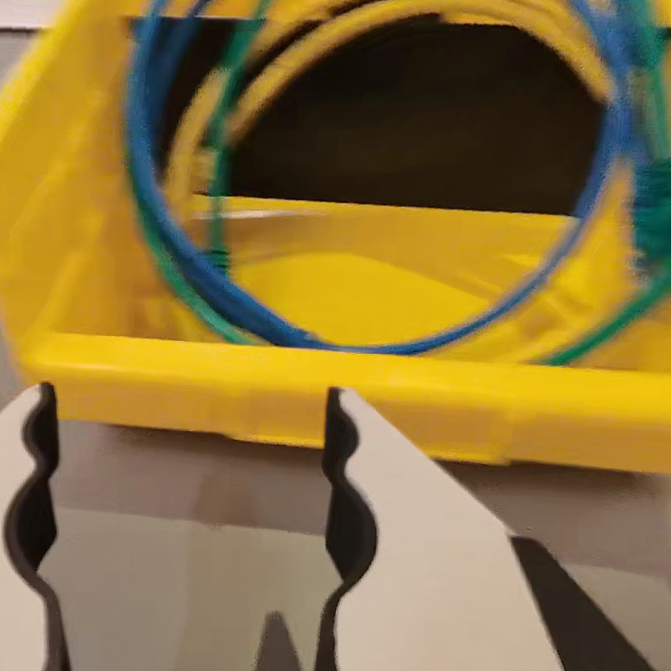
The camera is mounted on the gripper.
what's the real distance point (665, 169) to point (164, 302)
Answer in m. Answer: Approx. 0.173 metres.
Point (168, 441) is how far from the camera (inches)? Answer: Approx. 8.9 inches.
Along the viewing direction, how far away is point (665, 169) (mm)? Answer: Approx. 224 millimetres.
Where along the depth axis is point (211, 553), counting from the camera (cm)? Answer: Approx. 19.6 centimetres.
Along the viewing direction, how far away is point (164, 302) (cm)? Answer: Approx. 27.4 centimetres.
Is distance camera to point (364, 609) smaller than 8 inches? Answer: Yes.
